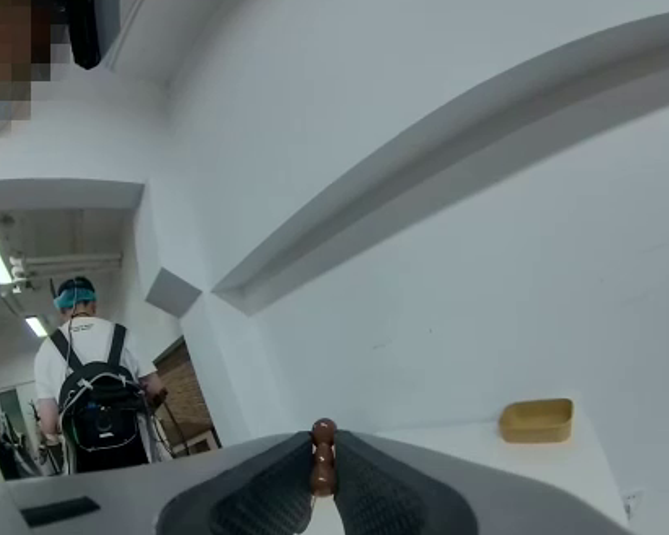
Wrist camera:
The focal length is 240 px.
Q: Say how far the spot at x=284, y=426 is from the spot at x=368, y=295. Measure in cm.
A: Approximately 74.6 cm.
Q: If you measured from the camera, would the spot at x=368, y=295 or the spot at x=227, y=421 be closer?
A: The spot at x=368, y=295.
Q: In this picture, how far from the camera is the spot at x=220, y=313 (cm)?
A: Approximately 103.3 cm.
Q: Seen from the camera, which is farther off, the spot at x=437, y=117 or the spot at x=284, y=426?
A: The spot at x=284, y=426.
